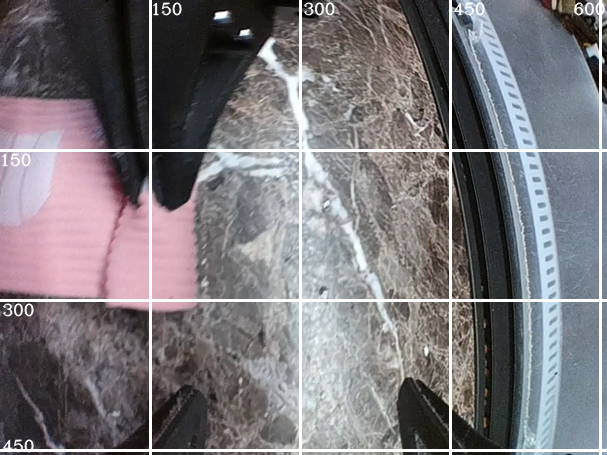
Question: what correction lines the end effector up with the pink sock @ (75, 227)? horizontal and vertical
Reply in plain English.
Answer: Move the gripper 8.3 centimetres left and 4.6 centimetres up.

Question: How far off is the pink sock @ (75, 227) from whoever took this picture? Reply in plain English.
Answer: Roughly 10.1 centimetres from the viewpoint.

